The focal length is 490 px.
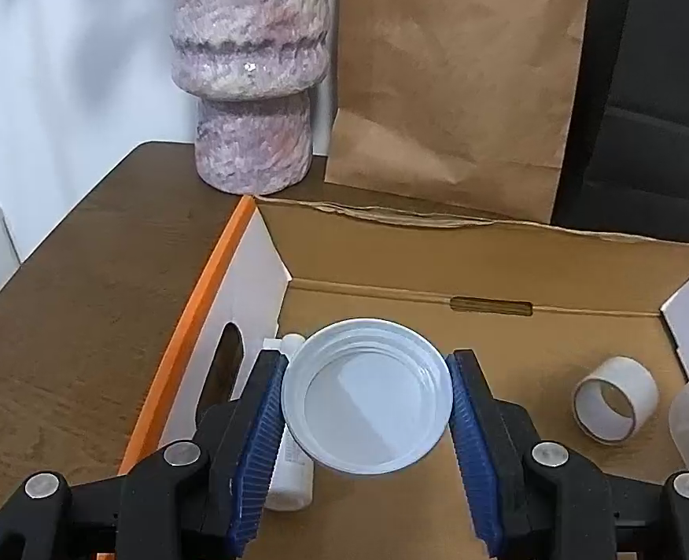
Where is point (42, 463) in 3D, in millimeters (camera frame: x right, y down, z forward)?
(-162, 102, 211)

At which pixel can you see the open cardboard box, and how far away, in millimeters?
[487, 281], 307 millimeters

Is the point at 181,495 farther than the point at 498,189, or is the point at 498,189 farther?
the point at 498,189

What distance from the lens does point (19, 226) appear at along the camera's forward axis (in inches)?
25.85

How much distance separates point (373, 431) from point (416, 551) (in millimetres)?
130

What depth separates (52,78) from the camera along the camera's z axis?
0.48 m

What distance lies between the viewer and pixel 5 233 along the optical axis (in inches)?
26.17

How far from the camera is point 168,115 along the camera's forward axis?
1.601 ft

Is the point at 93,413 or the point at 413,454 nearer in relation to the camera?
the point at 413,454

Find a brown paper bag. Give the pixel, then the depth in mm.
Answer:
(455, 53), 341 mm

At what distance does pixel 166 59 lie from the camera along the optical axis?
0.45 meters

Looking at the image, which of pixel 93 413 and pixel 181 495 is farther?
pixel 93 413

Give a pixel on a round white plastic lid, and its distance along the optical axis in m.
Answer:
(366, 407), 0.110 m

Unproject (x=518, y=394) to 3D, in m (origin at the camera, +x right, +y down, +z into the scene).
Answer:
(0.101, 0.068, 0.265)

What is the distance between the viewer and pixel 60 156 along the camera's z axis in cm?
55.1

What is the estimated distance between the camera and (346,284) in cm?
32.1

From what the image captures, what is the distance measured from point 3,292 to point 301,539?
0.28 meters

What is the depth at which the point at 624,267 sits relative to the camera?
0.941 feet

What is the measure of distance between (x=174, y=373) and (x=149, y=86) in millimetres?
403

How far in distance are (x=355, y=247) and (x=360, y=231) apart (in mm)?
13

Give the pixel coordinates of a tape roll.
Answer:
[614,396]
